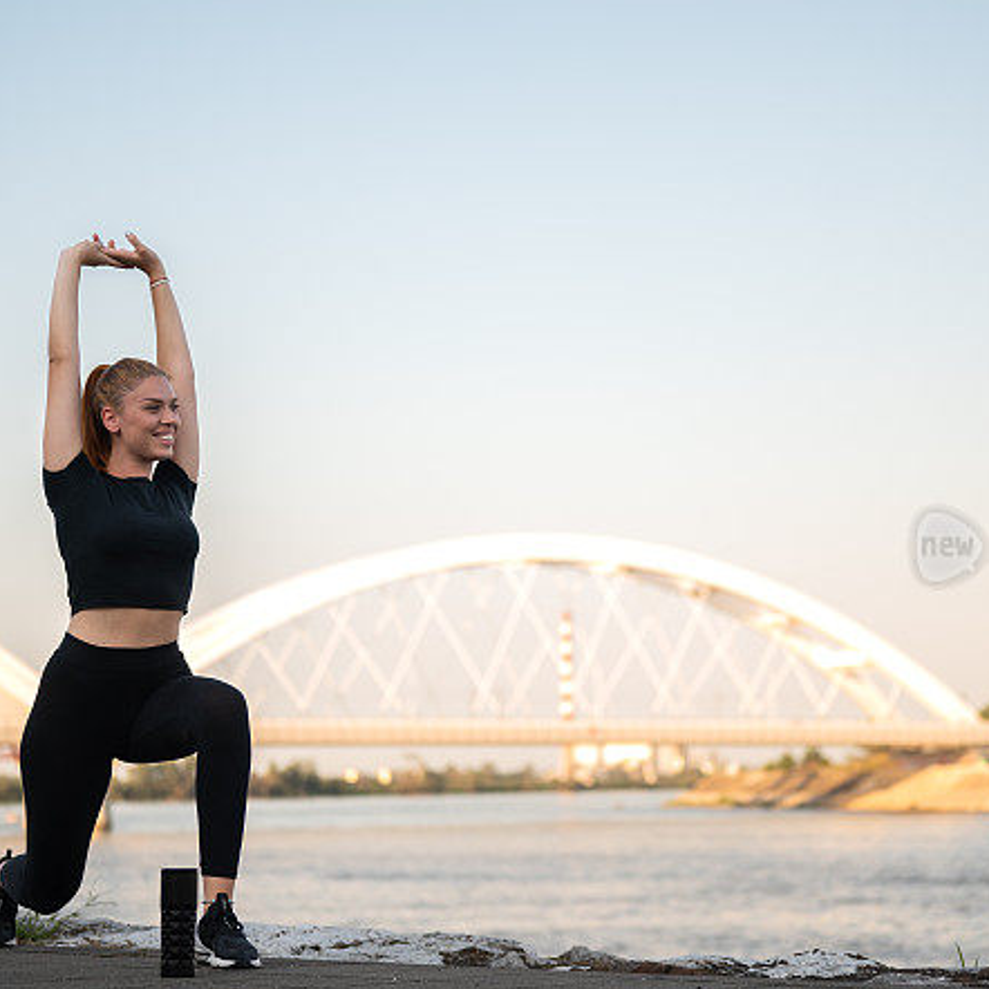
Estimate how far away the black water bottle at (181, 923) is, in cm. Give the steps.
Endpoints: (179, 867), (179, 978)
Real size ~ 27.8 cm
Size in the image = 978 - 867 = 111 px
Focal length ~ 2040 px
Depth = focal length * real size / size in the image = 2040 * 27.8 / 111 = 510.9 cm
